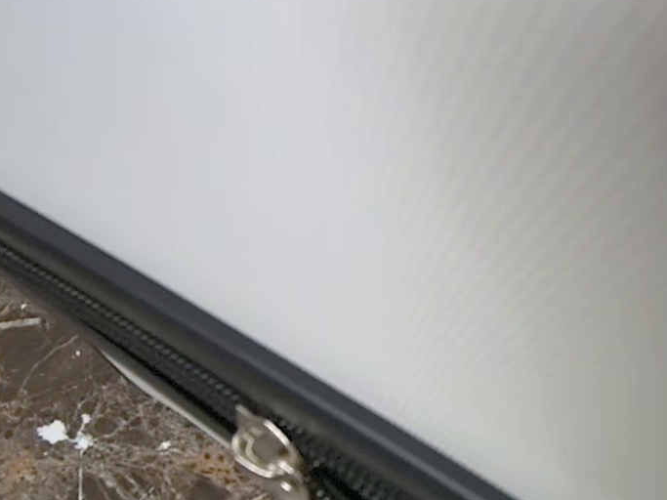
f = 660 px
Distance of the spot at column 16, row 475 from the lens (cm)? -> That's 24.8 cm.
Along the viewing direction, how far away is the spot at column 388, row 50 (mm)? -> The spot at column 388, row 50 sits about 53 mm away.
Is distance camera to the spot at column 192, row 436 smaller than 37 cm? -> yes
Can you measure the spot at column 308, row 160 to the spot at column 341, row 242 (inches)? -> Somewhere around 0.3 in.
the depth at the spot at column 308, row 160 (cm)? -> I'd say 6.5 cm.
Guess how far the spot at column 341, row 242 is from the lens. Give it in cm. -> The depth is 6.8 cm.
